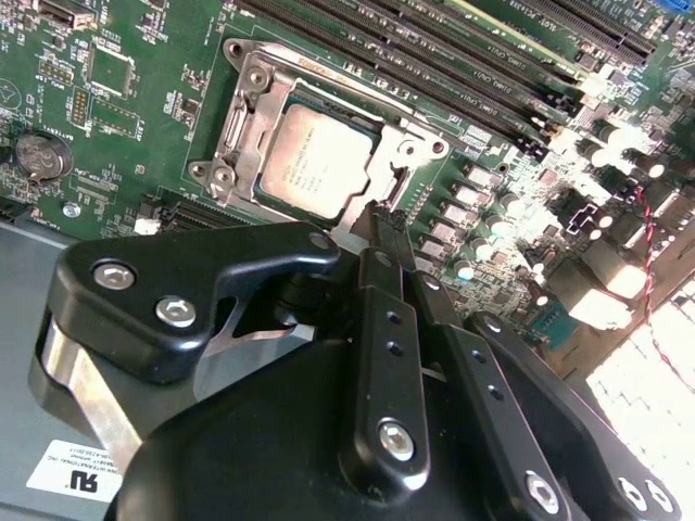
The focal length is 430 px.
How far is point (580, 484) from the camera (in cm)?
8.4
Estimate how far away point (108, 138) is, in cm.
19.1
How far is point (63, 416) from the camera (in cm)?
7.9
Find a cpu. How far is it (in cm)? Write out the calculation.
Position in the image: (315, 164)
Opposite edges: (273, 144), (365, 184)
Span in pixels = √((365 - 273)² + (184 - 144)²) = 100 px
Real span ≈ 4.3 cm
Depth = focal length · real span / span in pixels = 430 · 4.3 / 100 = 18.5 cm
